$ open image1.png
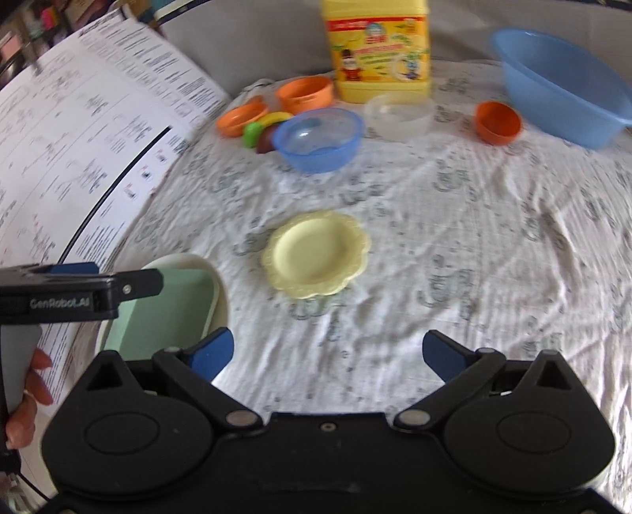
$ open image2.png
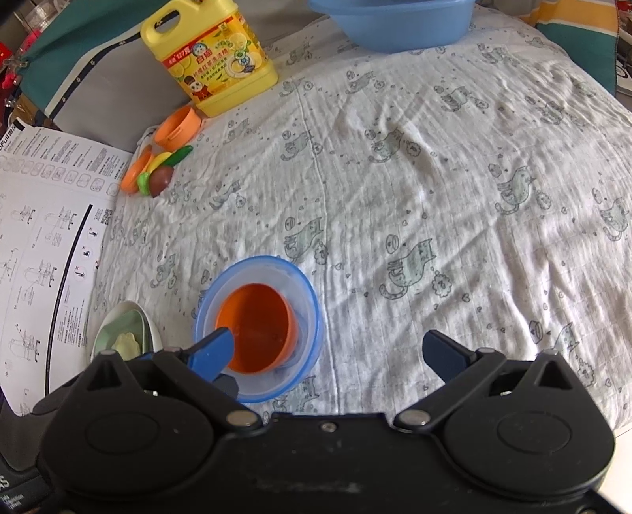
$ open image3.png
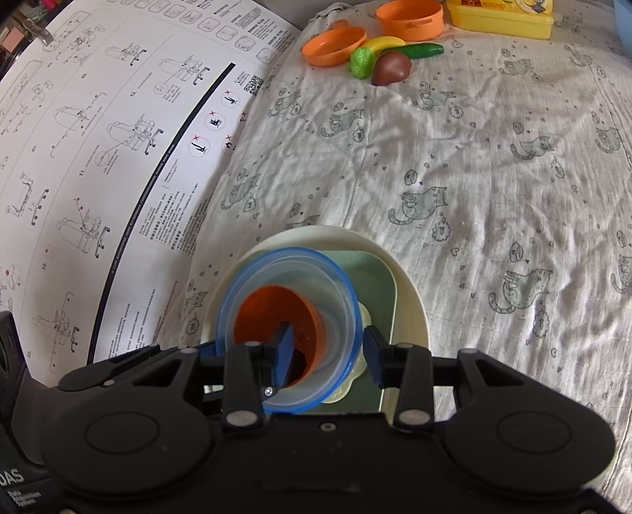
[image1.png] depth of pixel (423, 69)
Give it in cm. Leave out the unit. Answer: 34.5
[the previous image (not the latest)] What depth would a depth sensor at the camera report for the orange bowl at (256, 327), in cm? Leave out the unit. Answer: 17.2
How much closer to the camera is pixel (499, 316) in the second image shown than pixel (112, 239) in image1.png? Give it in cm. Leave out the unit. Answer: 21.5
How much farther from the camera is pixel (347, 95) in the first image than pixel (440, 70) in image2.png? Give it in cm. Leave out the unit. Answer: 12.7
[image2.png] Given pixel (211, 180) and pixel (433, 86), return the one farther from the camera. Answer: pixel (211, 180)
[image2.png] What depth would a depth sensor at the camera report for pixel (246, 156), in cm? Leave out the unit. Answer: 34.8
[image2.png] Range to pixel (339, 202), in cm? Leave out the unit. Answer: 26.2
